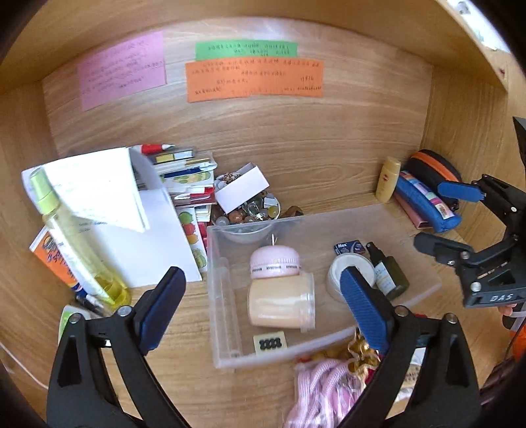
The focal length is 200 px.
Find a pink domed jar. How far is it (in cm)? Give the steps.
Position in the image: (274, 263)
Endpoints: (249, 263), (299, 258)
Size in the image = sqrt((299 - 249)^2 + (263 - 258)^2) = 50 px
True size: about 5.7 cm
Depth = focal length * true size / size in the image = 200 * 5.7 / 50 = 22.8 cm
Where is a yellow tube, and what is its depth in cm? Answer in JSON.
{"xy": [387, 180], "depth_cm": 37.0}
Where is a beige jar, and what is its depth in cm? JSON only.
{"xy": [280, 305], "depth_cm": 18.1}
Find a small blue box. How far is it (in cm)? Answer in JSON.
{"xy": [350, 246], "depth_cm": 30.0}
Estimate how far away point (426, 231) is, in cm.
32.6
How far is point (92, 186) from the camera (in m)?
0.119
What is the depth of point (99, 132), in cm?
21.7
